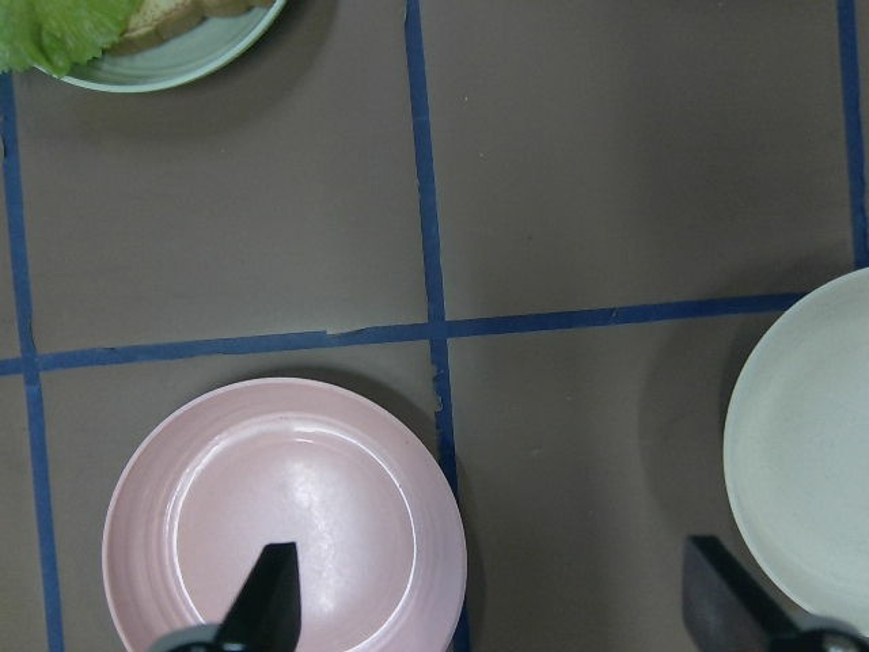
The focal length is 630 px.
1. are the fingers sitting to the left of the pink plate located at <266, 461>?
no
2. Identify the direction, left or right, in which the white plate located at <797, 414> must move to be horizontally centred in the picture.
left
